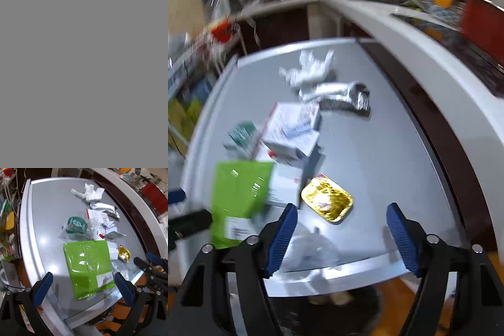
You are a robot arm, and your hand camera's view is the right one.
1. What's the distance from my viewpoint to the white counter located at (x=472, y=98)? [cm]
9.9 cm
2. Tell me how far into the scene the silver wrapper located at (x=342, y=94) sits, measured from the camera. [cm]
23.0 cm
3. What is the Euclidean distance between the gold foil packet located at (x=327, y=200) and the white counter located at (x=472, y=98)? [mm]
169 mm
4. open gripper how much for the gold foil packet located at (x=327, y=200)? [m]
0.051 m
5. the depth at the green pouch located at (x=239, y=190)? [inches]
6.2 in
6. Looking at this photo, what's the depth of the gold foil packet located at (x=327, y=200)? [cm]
16.8 cm
